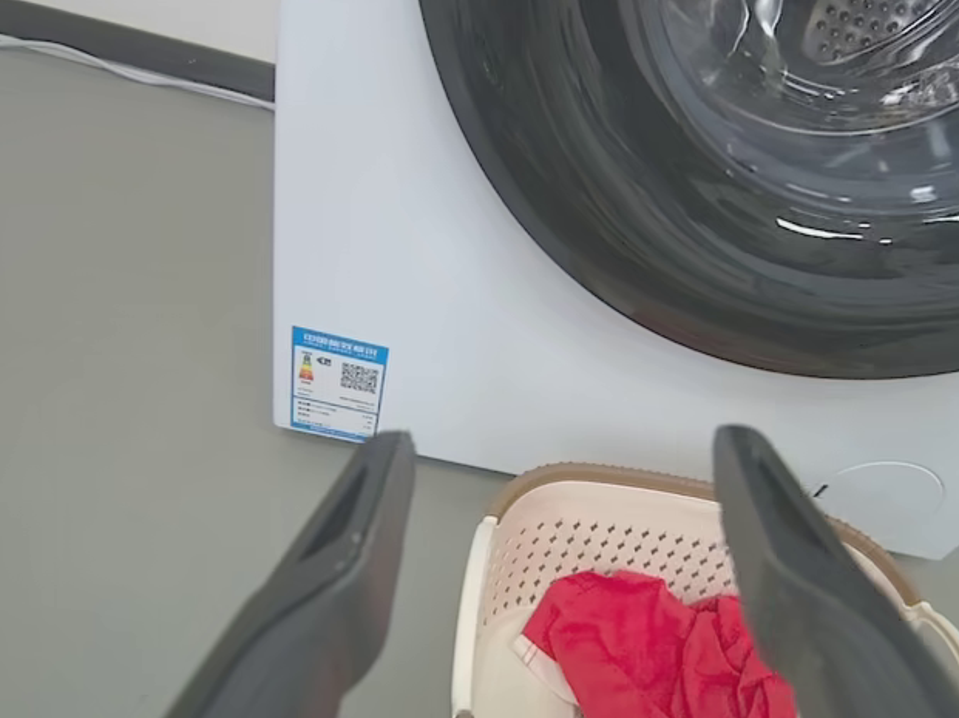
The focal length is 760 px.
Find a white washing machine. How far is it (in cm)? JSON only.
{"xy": [820, 111], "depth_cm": 45.9}
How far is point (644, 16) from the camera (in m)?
0.419
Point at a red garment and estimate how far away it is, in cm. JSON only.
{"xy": [677, 690], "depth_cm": 53.5}
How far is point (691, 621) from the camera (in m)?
0.576
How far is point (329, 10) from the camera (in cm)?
43.3
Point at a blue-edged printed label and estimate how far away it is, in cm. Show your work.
Location: (334, 363)
Endpoints: (292, 378), (381, 393)
Size in the image = sqrt((381 - 292)^2 + (393 - 378)^2) = 90 px
True size ≈ 7.5 cm
Depth = focal length * true size / size in the image = 760 * 7.5 / 90 = 63.3 cm
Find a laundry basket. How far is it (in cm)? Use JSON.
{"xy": [581, 518], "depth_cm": 54.8}
